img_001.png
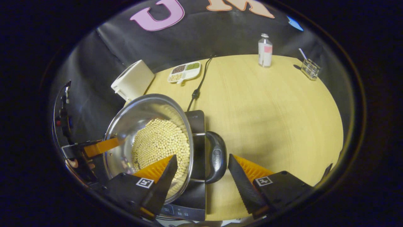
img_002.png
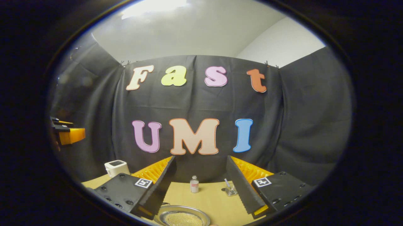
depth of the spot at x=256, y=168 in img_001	0.092 m
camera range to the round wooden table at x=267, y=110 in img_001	0.240 m
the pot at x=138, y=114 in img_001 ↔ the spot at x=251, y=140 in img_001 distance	0.297 m
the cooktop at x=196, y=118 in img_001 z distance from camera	0.223 m
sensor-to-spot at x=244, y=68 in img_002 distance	0.815 m
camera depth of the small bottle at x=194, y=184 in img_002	0.564 m
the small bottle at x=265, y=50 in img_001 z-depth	0.256 m
